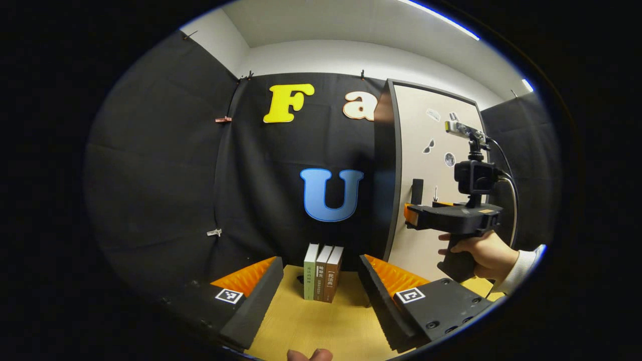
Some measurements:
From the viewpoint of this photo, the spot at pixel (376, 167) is 65.9 cm away.
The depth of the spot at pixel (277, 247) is 85.1 cm.
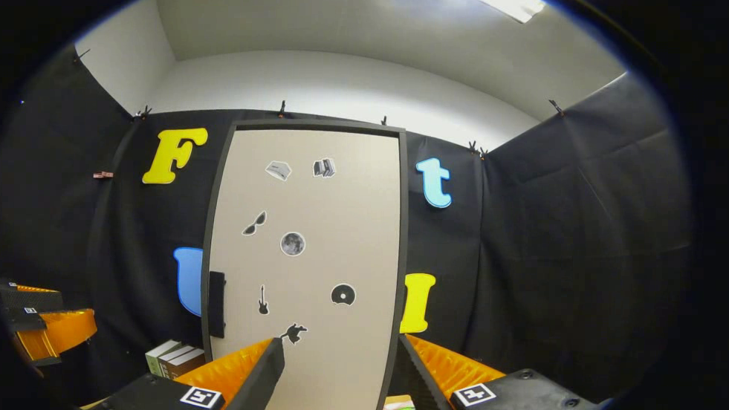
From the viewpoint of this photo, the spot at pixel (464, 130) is 191.4 cm away.
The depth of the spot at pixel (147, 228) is 66.9 cm.
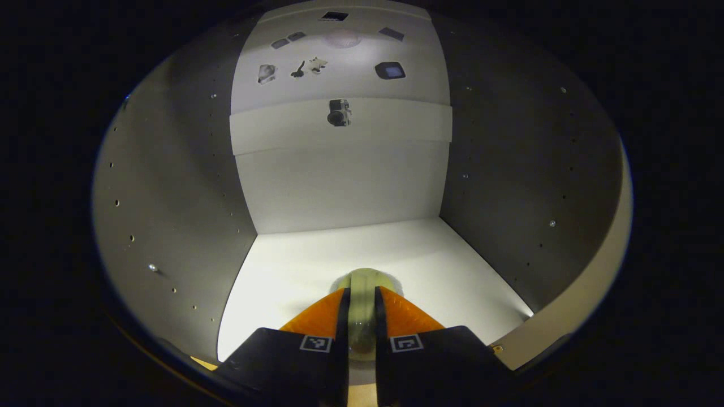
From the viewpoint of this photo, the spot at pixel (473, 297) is 16.2 cm away.
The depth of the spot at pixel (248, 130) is 21.1 cm.
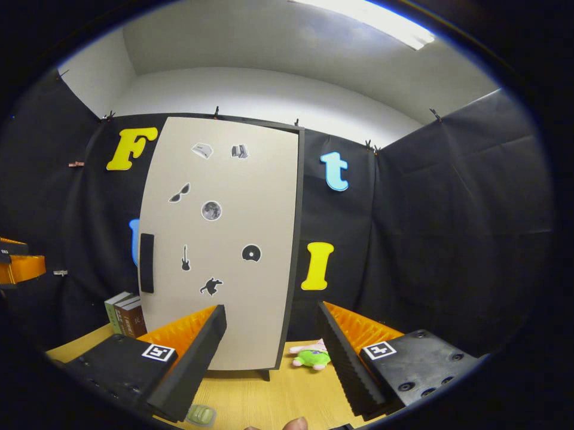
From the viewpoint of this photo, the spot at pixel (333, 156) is 136.4 cm away.
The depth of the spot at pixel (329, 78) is 175.7 cm.
